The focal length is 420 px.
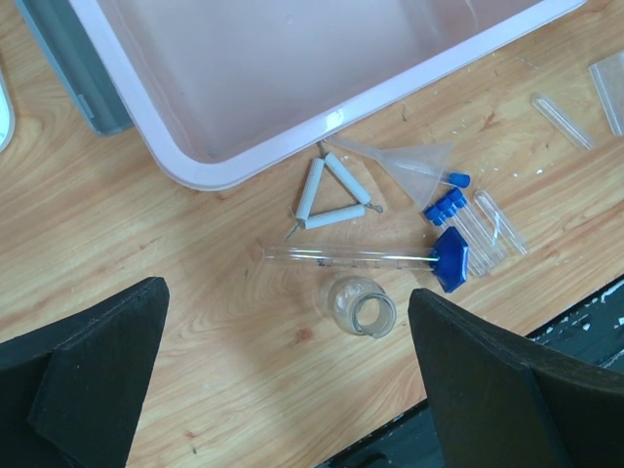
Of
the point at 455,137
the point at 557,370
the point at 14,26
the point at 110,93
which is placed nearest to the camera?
the point at 557,370

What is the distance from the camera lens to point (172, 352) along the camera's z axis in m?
0.352

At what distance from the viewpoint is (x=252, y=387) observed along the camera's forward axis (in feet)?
1.207

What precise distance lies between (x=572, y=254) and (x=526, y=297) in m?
0.066

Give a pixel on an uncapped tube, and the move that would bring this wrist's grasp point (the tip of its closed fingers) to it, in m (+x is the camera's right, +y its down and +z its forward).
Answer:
[561, 119], offset (0.250, -0.131, 0.272)

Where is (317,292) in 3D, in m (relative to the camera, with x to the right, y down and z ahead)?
(0.004, 0.053, 0.377)

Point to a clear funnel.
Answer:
(409, 160)

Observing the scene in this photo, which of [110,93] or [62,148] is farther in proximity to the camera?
[62,148]

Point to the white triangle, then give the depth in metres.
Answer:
[331, 193], 0.374 metres

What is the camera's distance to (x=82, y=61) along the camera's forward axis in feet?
0.678

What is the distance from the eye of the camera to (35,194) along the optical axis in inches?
12.71

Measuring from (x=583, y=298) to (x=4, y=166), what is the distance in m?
0.545

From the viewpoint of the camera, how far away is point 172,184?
346 millimetres

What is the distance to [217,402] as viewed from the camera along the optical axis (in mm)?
362

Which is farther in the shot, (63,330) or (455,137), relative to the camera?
(455,137)

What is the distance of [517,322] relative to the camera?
0.421m

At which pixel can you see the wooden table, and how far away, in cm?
(110, 223), 33.6 cm

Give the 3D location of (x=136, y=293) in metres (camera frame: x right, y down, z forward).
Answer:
(-0.052, 0.018, 0.121)

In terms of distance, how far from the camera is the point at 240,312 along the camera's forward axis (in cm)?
36.3

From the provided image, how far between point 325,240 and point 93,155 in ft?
0.676

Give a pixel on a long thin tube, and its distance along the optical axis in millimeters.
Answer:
[345,256], 374 millimeters

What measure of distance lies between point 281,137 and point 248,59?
0.168 meters

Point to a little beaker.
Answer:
(360, 305)
